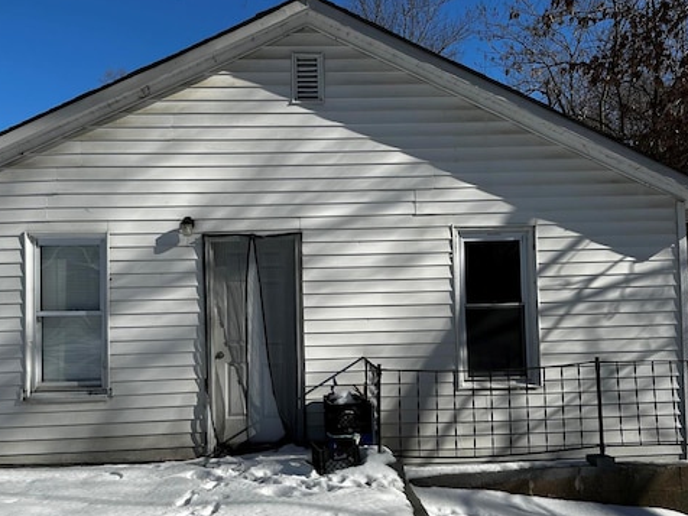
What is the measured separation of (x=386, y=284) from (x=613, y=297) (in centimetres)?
233

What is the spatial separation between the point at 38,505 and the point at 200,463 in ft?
5.39

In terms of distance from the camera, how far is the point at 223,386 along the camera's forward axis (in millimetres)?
6546

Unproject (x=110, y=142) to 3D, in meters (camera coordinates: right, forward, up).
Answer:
(-2.31, 6.53, 1.14)

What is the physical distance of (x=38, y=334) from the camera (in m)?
6.32

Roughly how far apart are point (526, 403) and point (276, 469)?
108 inches

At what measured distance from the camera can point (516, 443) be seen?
674 cm

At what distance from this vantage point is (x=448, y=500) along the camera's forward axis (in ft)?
18.8

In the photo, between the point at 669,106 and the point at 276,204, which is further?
the point at 669,106

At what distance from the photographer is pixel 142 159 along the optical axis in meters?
6.55

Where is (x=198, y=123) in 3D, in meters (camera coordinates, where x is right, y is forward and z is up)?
(-1.46, 6.69, 1.34)

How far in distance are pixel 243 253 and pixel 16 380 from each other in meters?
2.51

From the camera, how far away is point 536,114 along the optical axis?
6816 mm

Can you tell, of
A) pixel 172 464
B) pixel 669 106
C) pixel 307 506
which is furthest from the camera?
pixel 669 106

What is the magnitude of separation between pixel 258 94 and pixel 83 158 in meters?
1.85

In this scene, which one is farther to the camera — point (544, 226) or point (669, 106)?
point (669, 106)

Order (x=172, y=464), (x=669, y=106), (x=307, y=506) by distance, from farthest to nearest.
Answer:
(x=669, y=106) > (x=172, y=464) > (x=307, y=506)

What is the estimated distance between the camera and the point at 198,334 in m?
6.45

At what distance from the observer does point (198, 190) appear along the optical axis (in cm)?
660

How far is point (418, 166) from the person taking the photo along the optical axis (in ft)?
22.6

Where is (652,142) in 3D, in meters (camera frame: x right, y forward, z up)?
(5.14, 11.62, 1.92)

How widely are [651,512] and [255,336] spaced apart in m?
4.02
